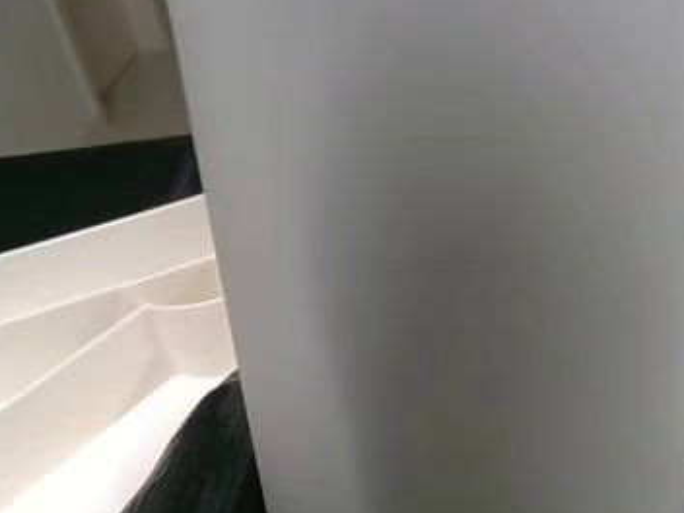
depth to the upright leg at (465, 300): 2.1 inches.
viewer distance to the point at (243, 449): 2.6 inches.
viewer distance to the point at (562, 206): 2.1 inches.
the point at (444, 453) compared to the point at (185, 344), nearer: The point at (444, 453).
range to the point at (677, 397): 2.2 inches.
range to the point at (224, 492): 2.5 inches.
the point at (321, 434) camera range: 2.2 inches.
